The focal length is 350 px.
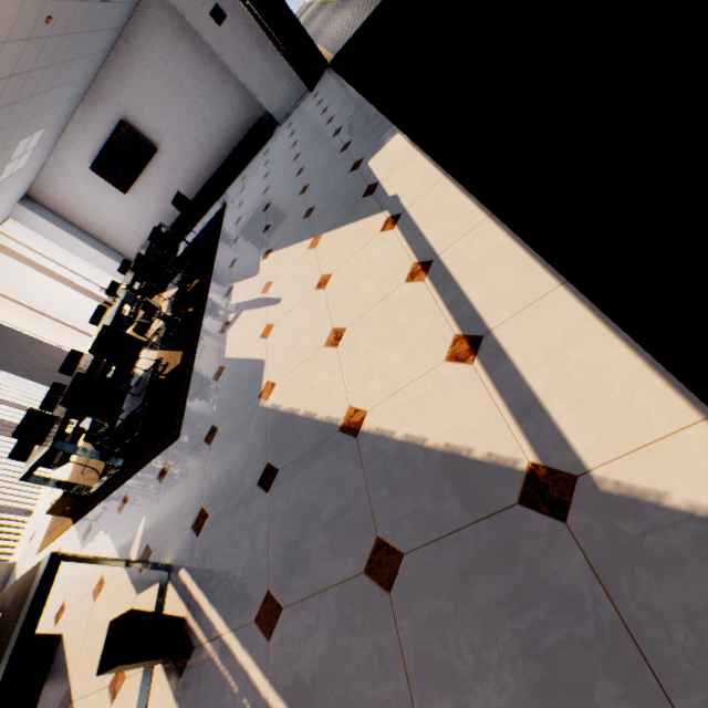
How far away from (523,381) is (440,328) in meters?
0.58

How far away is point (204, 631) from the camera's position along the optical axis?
2041 millimetres

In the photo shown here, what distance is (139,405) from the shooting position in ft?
15.9

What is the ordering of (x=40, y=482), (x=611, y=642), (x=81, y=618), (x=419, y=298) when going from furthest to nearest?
1. (x=40, y=482)
2. (x=81, y=618)
3. (x=419, y=298)
4. (x=611, y=642)

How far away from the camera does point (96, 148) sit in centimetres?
799

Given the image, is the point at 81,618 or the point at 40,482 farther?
the point at 40,482

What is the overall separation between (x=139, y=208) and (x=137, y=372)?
17.8ft

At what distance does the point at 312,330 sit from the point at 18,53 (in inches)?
192

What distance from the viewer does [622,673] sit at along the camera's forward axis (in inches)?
37.5

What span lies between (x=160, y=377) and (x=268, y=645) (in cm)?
398

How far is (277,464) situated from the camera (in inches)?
91.9

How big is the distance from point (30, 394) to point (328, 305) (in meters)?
7.39

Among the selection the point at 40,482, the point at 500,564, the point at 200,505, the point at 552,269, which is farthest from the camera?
the point at 40,482

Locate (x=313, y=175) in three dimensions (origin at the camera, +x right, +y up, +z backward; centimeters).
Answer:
(-54, 240, -475)

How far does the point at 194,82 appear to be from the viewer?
24.6 ft

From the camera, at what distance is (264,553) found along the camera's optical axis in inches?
79.5

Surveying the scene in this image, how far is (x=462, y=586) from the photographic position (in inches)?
51.0

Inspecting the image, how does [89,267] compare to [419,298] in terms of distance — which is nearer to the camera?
[419,298]

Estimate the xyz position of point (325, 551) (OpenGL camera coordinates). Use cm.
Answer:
(-14, -98, -176)

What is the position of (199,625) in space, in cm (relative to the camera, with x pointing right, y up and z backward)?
(-91, -160, -209)

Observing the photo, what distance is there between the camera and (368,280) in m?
2.66

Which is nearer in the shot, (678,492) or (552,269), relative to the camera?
(678,492)

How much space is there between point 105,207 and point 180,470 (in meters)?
8.70
